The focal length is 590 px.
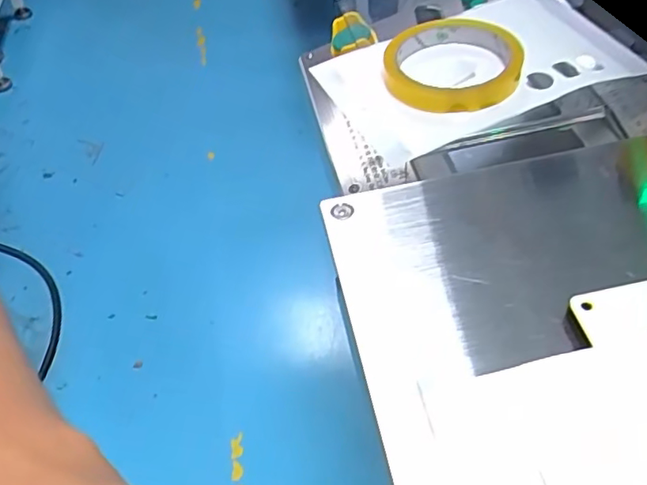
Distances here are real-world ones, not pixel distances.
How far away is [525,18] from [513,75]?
164 mm

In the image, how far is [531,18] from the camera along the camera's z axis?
519 mm

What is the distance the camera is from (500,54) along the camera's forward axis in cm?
41.6

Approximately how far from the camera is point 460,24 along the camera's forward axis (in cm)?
45.3

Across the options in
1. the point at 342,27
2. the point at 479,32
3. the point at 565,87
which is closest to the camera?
the point at 565,87

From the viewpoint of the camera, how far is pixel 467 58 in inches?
17.27

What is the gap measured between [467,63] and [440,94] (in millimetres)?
57

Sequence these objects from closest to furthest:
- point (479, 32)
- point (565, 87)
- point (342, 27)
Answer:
point (565, 87) < point (479, 32) < point (342, 27)

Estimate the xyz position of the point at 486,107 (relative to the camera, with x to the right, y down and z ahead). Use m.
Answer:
(0.109, -0.090, 0.394)

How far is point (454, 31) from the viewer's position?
448mm

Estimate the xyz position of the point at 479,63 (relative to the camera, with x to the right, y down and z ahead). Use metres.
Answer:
(0.113, -0.130, 0.427)

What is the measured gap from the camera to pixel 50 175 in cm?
203.2

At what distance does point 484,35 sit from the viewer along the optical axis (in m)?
0.44

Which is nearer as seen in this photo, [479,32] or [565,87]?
[565,87]

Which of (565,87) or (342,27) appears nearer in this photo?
(565,87)

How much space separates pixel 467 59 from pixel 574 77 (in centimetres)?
7.6

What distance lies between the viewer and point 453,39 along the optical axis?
1.484ft

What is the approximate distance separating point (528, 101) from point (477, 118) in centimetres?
3.7

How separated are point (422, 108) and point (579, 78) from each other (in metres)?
0.11

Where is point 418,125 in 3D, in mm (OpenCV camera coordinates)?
(68, -84, 422)

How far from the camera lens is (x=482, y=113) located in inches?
15.62
